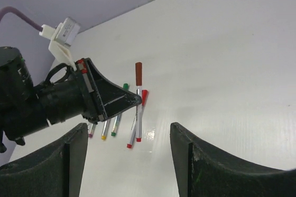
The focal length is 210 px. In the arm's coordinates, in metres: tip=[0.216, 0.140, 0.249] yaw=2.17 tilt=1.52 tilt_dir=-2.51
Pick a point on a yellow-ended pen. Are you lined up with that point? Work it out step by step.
Yellow-ended pen: pixel (104, 133)
Going straight down, the gripper lands at: (222, 190)
Offset right in the image ≈ -0.236 m
Offset up in the image ≈ 0.161 m
Image right, in the arm's axes = (cos(yaw), sin(yaw)) = (cos(2.17), sin(2.17)) = (-0.564, 0.826)
Image up, in the arm's axes = (-sin(yaw), cos(yaw)) = (-0.826, -0.564)
Move = offset right × image right + offset up × image up = -0.236 × (-0.564, 0.826) + 0.161 × (-0.826, -0.564) = (0.000, -0.286) m
Goal = tip + move = (0.216, 0.140) + (0.000, -0.286) = (0.216, -0.146) m
Distance to move = √(0.000² + (-0.286)²) = 0.286 m
Lined up (within 0.02 m)? 0.286 ≥ 0.02, so no
